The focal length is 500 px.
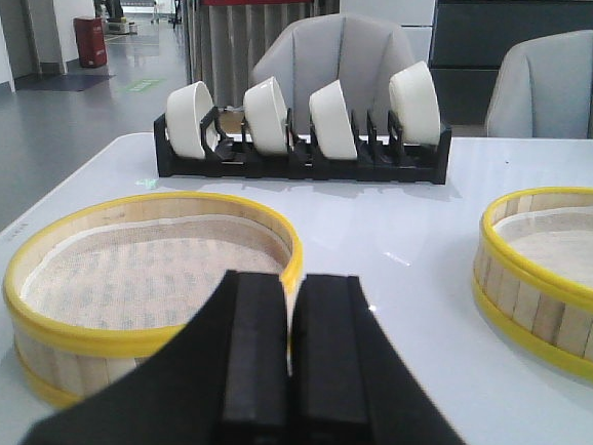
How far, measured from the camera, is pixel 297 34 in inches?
58.49

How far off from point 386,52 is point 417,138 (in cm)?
82.8

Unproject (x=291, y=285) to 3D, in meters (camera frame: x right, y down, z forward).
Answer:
(-0.003, 0.045, 0.360)

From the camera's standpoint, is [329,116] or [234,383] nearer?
[234,383]

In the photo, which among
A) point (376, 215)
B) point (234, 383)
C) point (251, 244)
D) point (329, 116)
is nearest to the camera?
point (234, 383)

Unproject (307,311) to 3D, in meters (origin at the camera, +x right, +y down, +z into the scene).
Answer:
(0.002, 0.017, 0.100)

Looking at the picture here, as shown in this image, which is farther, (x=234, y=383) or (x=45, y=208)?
(x=45, y=208)

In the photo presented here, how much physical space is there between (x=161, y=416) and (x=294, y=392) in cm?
2.1

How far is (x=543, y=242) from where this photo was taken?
48.4 centimetres

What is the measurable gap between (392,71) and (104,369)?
1.279m

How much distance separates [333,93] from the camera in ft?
2.239

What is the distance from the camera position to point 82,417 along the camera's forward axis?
67mm

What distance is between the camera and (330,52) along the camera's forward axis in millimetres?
1502

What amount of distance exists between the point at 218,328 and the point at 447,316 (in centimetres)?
37.3

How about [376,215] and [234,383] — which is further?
[376,215]

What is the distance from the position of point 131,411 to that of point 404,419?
3.8 centimetres

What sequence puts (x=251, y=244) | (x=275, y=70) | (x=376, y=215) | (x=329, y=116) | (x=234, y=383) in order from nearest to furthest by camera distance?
(x=234, y=383) < (x=251, y=244) < (x=376, y=215) < (x=329, y=116) < (x=275, y=70)

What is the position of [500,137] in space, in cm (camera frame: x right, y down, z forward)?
(38.3, -16.0, 94.8)

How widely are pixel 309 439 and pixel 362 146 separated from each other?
2.347 ft

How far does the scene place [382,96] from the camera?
144.4 centimetres

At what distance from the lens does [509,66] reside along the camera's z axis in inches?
40.37

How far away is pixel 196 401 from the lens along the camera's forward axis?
0.237 feet

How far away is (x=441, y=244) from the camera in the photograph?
545mm
